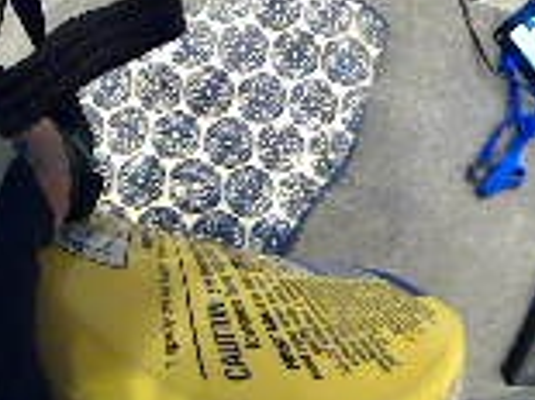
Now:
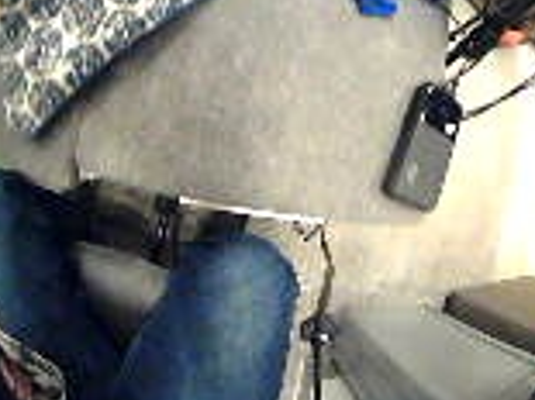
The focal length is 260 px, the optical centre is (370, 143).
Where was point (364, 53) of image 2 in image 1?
[487, 251]
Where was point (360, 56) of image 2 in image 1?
[483, 254]
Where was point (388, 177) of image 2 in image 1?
[509, 364]
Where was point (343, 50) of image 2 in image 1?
[463, 254]
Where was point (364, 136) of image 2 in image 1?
[487, 336]
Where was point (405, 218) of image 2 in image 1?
[521, 389]
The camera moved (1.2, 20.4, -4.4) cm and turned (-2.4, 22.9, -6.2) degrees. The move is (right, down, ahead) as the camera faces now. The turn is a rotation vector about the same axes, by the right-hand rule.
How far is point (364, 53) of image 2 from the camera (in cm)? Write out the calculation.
Match in image 1: (487, 251)
Lens distortion: too large to triangulate
Estimated depth ≈ 29.7 cm
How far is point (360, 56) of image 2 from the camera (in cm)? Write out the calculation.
Match in image 1: (483, 254)
Lens distortion: too large to triangulate
Estimated depth ≈ 29.5 cm
